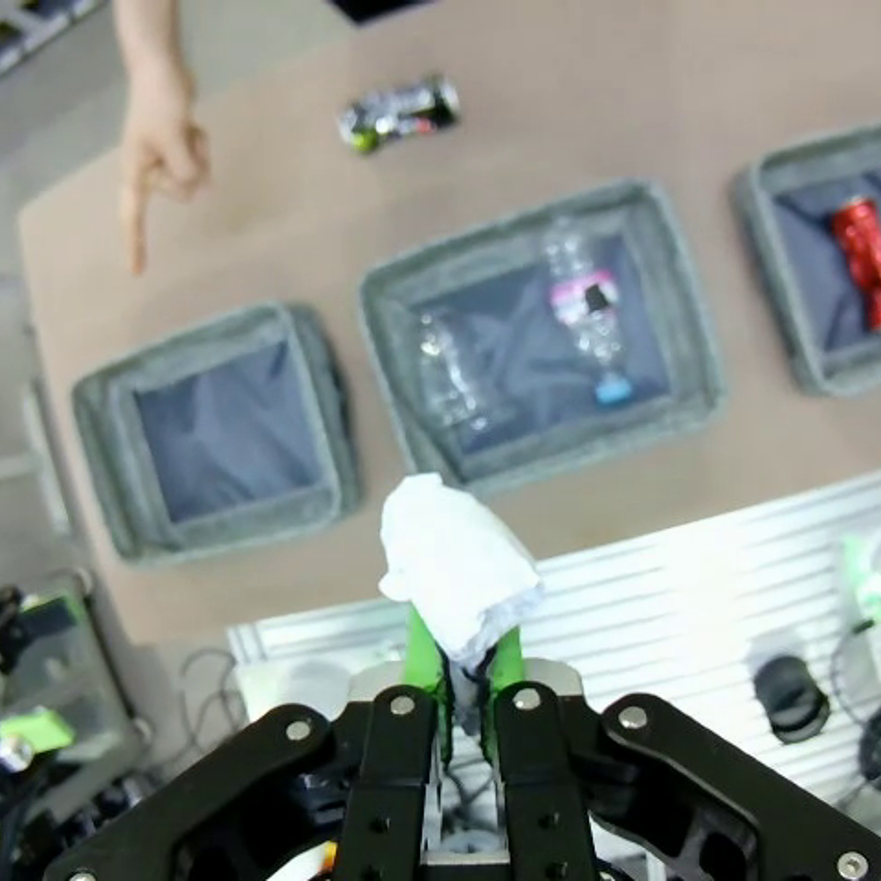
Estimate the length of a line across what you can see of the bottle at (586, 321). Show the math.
Physical size ≈ 17.2 cm
Edge pixels: (569, 219), (601, 405)
Size in the image = √((601 - 569)² + (405 - 219)²) = 189 px
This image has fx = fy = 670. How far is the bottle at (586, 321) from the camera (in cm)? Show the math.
Depth = focal length · physical size / size in the image = 670 · 17.2 / 189 = 61.0 cm
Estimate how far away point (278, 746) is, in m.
0.098
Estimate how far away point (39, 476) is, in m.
1.836
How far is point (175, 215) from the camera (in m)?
0.696
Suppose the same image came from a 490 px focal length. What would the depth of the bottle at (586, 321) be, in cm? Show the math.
Depth = focal length · physical size / size in the image = 490 · 17.2 / 189 = 44.6 cm
